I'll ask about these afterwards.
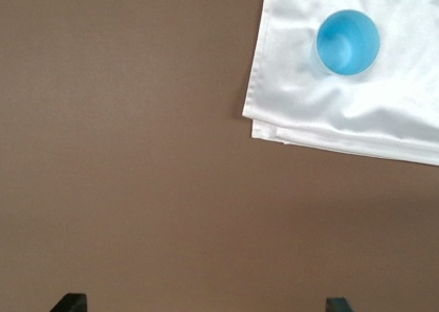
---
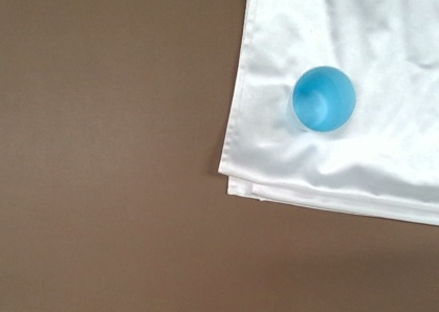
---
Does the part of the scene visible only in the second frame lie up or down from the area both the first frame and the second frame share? up
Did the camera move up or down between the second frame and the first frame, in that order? down
